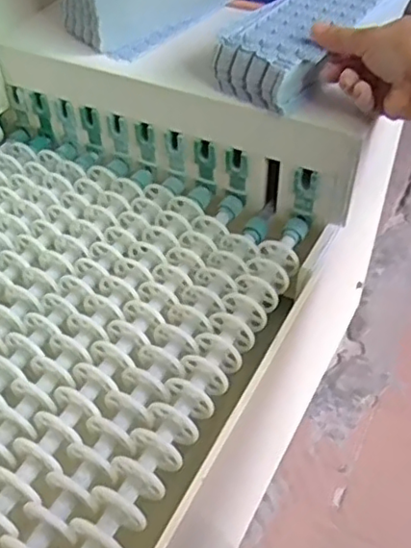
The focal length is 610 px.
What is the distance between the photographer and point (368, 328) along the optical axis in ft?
5.471

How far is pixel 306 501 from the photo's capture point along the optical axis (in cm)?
133.5

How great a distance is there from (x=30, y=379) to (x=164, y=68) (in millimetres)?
313

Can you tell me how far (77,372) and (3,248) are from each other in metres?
0.170

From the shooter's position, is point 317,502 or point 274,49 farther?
point 317,502

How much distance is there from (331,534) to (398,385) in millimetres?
417

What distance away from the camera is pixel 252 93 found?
1.775ft

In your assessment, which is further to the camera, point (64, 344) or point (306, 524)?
point (306, 524)

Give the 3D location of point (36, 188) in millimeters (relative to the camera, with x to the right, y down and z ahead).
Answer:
(-178, -89, 633)

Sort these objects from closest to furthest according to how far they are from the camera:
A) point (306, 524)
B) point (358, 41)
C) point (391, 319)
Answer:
1. point (358, 41)
2. point (306, 524)
3. point (391, 319)

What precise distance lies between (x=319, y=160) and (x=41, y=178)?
295 mm

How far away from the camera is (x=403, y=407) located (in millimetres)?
1524

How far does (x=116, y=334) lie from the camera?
0.507 metres

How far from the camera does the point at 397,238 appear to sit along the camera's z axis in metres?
1.905

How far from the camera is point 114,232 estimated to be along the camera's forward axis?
22.92 inches

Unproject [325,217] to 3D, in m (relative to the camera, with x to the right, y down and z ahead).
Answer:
(0.113, -0.053, 0.585)

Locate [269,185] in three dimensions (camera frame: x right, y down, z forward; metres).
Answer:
(0.062, -0.088, 0.605)

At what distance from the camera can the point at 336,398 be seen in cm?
150.3

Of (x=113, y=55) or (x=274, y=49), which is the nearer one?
(x=274, y=49)

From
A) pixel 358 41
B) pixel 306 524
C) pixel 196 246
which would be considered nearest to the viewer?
pixel 358 41

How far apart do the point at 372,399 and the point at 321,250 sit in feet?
3.393

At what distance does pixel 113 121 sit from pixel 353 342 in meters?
1.150

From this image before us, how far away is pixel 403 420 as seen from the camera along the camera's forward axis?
1515mm
